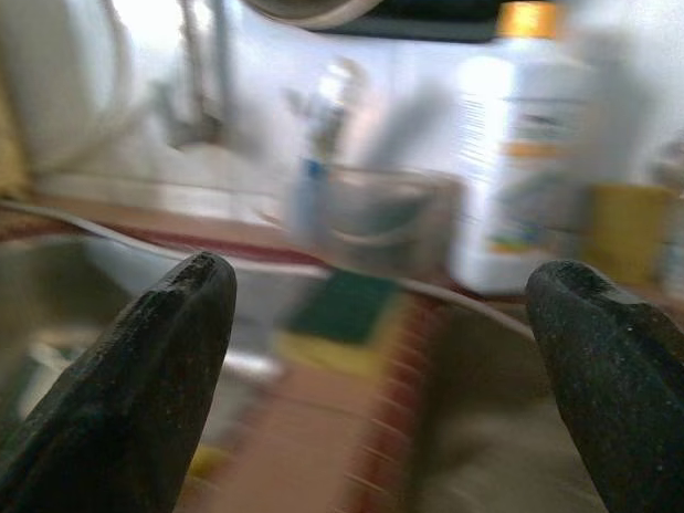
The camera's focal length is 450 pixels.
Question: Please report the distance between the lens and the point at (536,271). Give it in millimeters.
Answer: 95 millimeters.

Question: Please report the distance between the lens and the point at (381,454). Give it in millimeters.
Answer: 228 millimeters.

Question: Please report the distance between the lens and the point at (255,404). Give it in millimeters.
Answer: 260 millimeters.

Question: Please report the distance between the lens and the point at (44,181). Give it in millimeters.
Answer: 614 millimeters.

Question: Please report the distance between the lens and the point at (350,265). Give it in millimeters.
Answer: 378 millimeters.

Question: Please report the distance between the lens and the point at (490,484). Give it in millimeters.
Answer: 295 millimeters.

